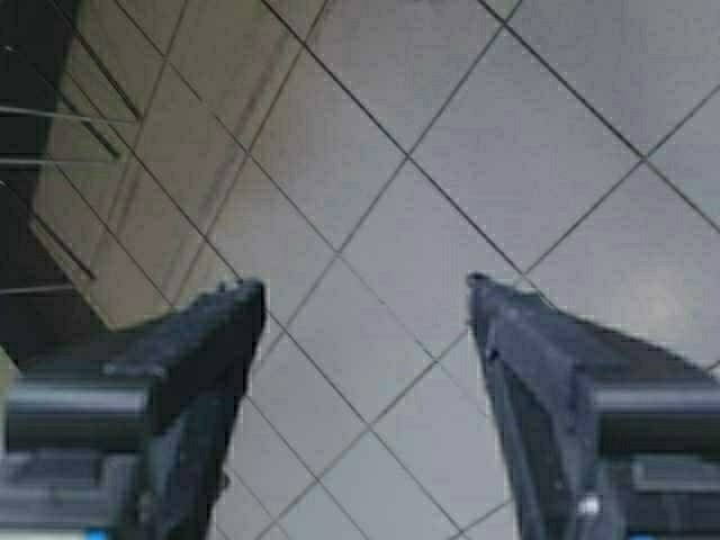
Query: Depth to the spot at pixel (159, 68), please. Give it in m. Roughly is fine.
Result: The distance from the camera to the spot at pixel (159, 68) is 1.59 metres.
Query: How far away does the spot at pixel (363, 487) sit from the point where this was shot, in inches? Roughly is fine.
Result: From the lens, the spot at pixel (363, 487) is about 66 inches away.
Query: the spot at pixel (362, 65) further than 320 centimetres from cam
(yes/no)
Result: no
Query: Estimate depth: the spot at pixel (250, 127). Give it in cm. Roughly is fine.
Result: The spot at pixel (250, 127) has a depth from the camera of 152 centimetres.
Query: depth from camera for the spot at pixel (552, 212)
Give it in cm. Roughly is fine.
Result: The depth of the spot at pixel (552, 212) is 119 centimetres.
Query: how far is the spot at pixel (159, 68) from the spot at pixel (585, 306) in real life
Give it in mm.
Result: A string stretched from the spot at pixel (585, 306) to the spot at pixel (159, 68) would measure 1045 millimetres.
